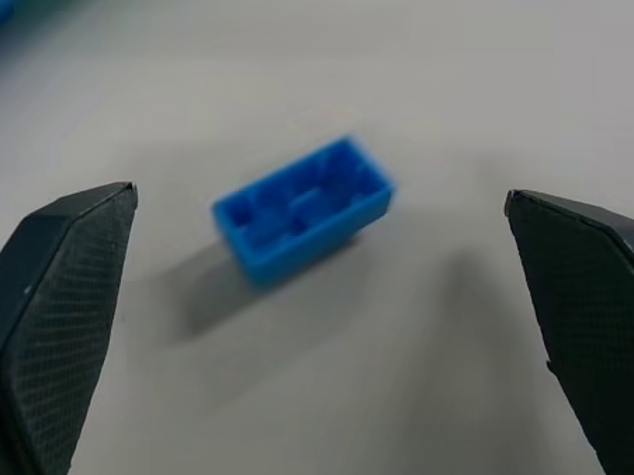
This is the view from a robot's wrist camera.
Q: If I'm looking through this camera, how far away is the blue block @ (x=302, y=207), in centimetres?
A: 11 cm
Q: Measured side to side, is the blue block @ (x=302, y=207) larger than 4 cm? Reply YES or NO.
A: NO
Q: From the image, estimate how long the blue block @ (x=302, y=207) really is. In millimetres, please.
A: 33 mm
